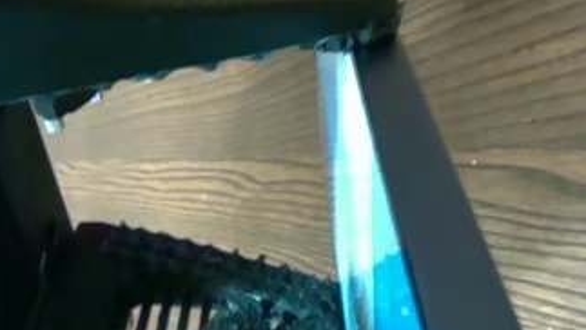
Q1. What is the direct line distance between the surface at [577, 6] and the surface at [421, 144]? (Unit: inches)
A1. 5.6

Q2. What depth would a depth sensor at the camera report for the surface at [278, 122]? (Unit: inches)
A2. 12.9

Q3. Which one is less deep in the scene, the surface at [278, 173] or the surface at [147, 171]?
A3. surface at [278, 173]

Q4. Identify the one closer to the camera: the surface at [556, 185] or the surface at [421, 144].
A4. surface at [421, 144]

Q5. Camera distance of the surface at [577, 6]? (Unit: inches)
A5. 6.9

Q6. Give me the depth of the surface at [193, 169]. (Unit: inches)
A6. 16.8

